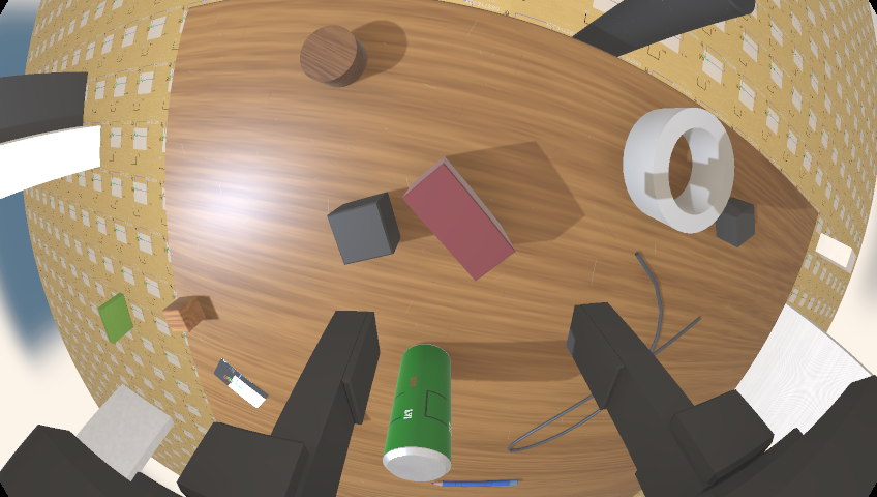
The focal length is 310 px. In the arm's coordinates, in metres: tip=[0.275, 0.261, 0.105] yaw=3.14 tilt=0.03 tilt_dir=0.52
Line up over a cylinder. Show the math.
Cylinder: at (333, 56)
Spot straight below the gripper: (461, 225)
Offset right in the image ≈ -0.090 m
Offset up in the image ≈ 0.123 m
Image right, in the arm's axes = (cos(yaw), sin(yaw)) = (cos(3.14), sin(3.14)) = (-1.000, 0.002)
Image up, in the arm's axes = (-sin(yaw), cos(yaw)) = (-0.002, -1.000)
Move = offset right × image right + offset up × image up = -0.090 × (-1.000, 0.002) + 0.123 × (-0.002, -1.000) = (0.090, -0.123) m
New position = tip + move = (0.275, 0.261) + (0.090, -0.123) = (0.365, 0.138) m
Distance to move = √(0.090² + (-0.123)²) = 0.152 m
Already lined up (within 0.02 m)? 0.152 ≥ 0.02, so no
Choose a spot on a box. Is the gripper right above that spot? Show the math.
Box: at (458, 218)
Spot straight below the gripper: (461, 225)
Offset right in the image ≈ -0.001 m
Offset up in the image ≈ 0.004 m
Image right, in the arm's axes = (cos(yaw), sin(yaw)) = (cos(3.14), sin(3.14)) = (-1.000, 0.002)
Image up, in the arm's axes = (-sin(yaw), cos(yaw)) = (-0.002, -1.000)
Move = offset right × image right + offset up × image up = -0.001 × (-1.000, 0.002) + 0.004 × (-0.002, -1.000) = (0.001, -0.004) m
New position = tip + move = (0.275, 0.261) + (0.001, -0.004) = (0.276, 0.257) m
Distance to move = √(0.001² + (-0.004)²) = 0.004 m
Lined up (within 0.02 m)? 0.004 < 0.02, so yes
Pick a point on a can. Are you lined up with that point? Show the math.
Can: at (421, 416)
Spot straight below the gripper: (461, 225)
Offset right in the image ≈ -0.030 m
Offset up in the image ≈ -0.143 m
Image right, in the arm's axes = (cos(yaw), sin(yaw)) = (cos(3.14), sin(3.14)) = (-1.000, 0.002)
Image up, in the arm's axes = (-sin(yaw), cos(yaw)) = (-0.002, -1.000)
Move = offset right × image right + offset up × image up = -0.030 × (-1.000, 0.002) + (-0.143) × (-0.002, -1.000) = (0.030, 0.143) m
New position = tip + move = (0.275, 0.261) + (0.030, 0.143) = (0.305, 0.404) m
Distance to move = √(0.030² + 0.143²) = 0.146 m
Lined up (within 0.02 m)? 0.146 ≥ 0.02, so no
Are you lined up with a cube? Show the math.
Cube: at (365, 229)
Spot straight below the gripper: (461, 225)
Offset right in the image ≈ -0.069 m
Offset up in the image ≈ -0.009 m
Image right, in the arm's axes = (cos(yaw), sin(yaw)) = (cos(3.14), sin(3.14)) = (-1.000, 0.002)
Image up, in the arm's axes = (-sin(yaw), cos(yaw)) = (-0.002, -1.000)
Move = offset right × image right + offset up × image up = -0.069 × (-1.000, 0.002) + (-0.009) × (-0.002, -1.000) = (0.069, 0.009) m
New position = tip + move = (0.275, 0.261) + (0.069, 0.009) = (0.344, 0.270) m
Distance to move = √(0.069² + 0.009²) = 0.070 m
Lined up (within 0.02 m)? 0.070 ≥ 0.02, so no
